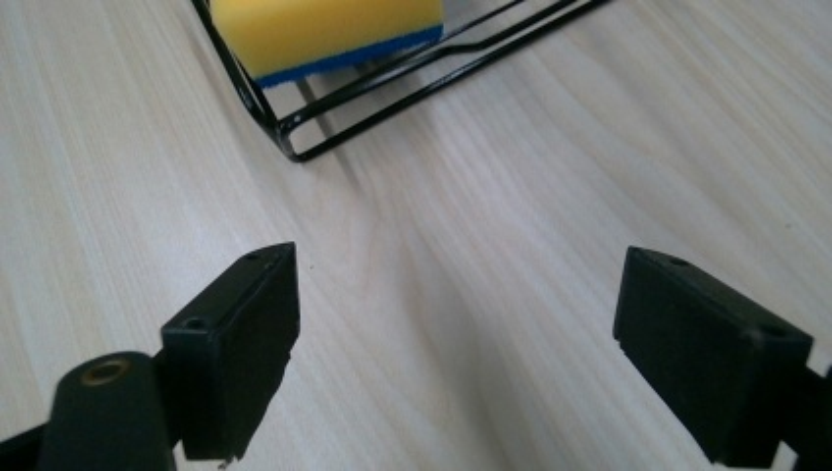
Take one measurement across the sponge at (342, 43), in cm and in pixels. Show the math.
Physical size ≈ 6.3 cm
Edge pixels: (226, 43), (416, 43)
Size in pixels = 416 - 226 = 190 px
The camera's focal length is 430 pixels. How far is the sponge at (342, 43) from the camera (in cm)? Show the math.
Distance from the camera = focal length × physical size / size in pixels = 430 × 6.3 / 190 = 14.3 cm
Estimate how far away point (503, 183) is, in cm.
17.7
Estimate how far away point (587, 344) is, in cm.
15.9
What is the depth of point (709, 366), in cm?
6.7
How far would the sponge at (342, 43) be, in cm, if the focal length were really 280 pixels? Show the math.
Distance from the camera = focal length × physical size / size in pixels = 280 × 6.3 / 190 = 9.3 cm
